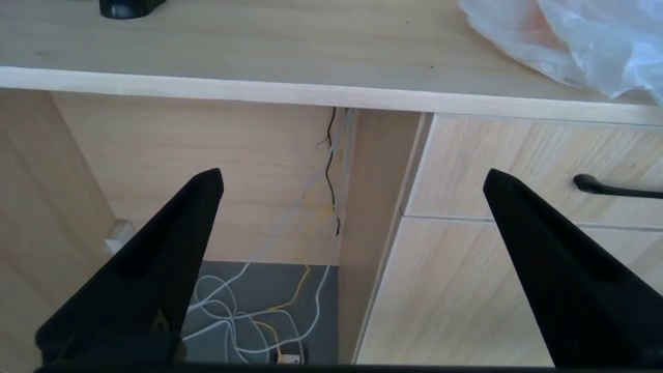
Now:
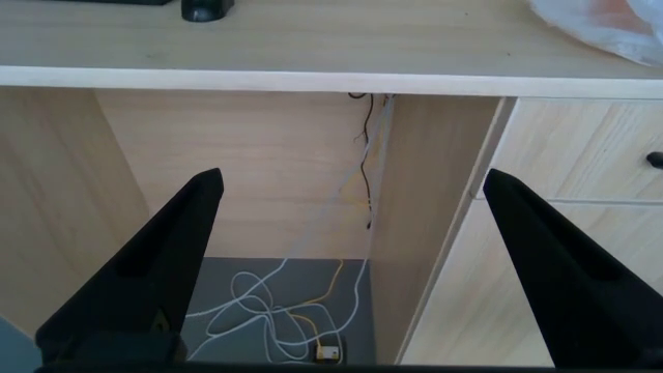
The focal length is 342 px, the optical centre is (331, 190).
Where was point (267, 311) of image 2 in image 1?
[230, 316]
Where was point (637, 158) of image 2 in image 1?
[564, 179]
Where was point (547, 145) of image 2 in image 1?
[471, 163]
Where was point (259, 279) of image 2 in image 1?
[223, 283]
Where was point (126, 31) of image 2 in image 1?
[32, 26]
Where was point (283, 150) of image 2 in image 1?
[245, 153]
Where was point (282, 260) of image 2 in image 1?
[245, 264]
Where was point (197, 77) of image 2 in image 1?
[86, 80]
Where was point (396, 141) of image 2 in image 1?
[357, 148]
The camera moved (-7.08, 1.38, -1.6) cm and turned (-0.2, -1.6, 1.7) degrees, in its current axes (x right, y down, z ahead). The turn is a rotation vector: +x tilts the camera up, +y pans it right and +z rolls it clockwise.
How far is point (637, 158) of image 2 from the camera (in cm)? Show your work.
In image 1: (564, 179)
Lens distortion: small
Corrected for the turn = (564, 179) rotated by (0.2, 1.6, -1.7) degrees = (578, 170)
Parallax in x = 578 - 637 = -59 px
Pixels from centre = 578 - 331 = 247 px
Depth = (focal length × move right - pixels from centre × move ahead) / parallax = (342 × (-7.08) - 247 × (-1.6)) / (-59) = (-2421.36 - (-395.2)) / (-59) = -2026.16 / (-59) = 34.3 cm
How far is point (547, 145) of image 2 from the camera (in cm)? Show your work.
In image 1: (471, 163)
Lens distortion: small
Corrected for the turn = (471, 163) rotated by (0.2, 1.6, -1.7) degrees = (481, 157)
Parallax in x = 481 - 547 = -66 px
Pixels from centre = 481 - 331 = 150 px
Depth = (focal length × move right - pixels from centre × move ahead) / parallax = (342 × (-7.08) - 150 × (-1.6)) / (-66) = (-2421.36 - (-240)) / (-66) = -2181.36 / (-66) = 33.1 cm
